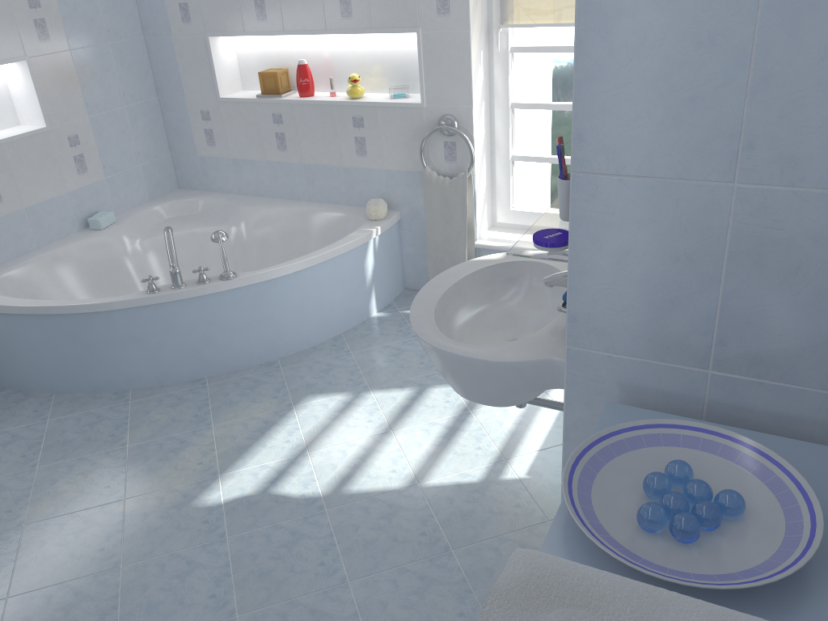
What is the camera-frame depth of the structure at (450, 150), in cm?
345.0
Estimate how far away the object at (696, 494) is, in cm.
104.2
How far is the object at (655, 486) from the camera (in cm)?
106.0
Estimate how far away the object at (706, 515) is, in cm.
100.3
